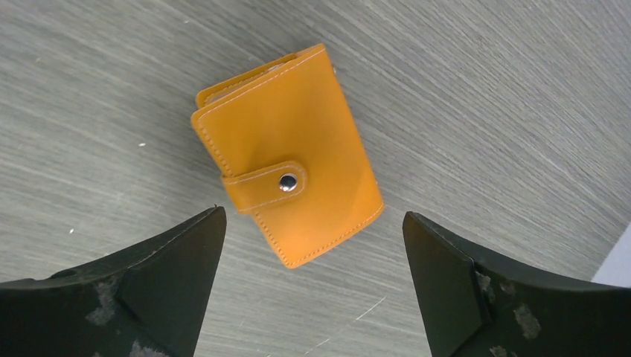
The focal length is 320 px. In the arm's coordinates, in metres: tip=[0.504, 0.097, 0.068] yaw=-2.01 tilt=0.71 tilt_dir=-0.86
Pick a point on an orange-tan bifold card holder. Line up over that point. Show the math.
Orange-tan bifold card holder: at (272, 119)
Going straight down, the gripper lands at: (294, 198)
Error right in the image ≈ -0.011 m
Error up in the image ≈ 0.042 m
Image right, in the arm's axes = (cos(yaw), sin(yaw)) = (cos(-2.01), sin(-2.01)) = (-0.425, -0.905)
Image up, in the arm's axes = (-sin(yaw), cos(yaw)) = (0.905, -0.425)
Move = error right × image right + error up × image up = -0.011 × (-0.425, -0.905) + 0.042 × (0.905, -0.425) = (0.043, -0.008) m
New position = tip + move = (0.504, 0.097) + (0.043, -0.008) = (0.547, 0.089) m
Distance to move = √(0.043² + (-0.008)²) = 0.044 m
Lined up to begin with (within 0.02 m)? 0.044 ≥ 0.02, so no
